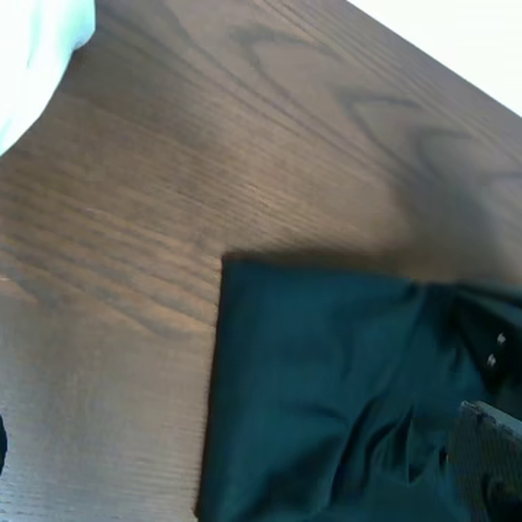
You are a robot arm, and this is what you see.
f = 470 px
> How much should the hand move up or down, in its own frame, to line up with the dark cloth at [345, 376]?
down: 16.8 centimetres
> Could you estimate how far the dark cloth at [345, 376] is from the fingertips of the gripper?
29.0 centimetres
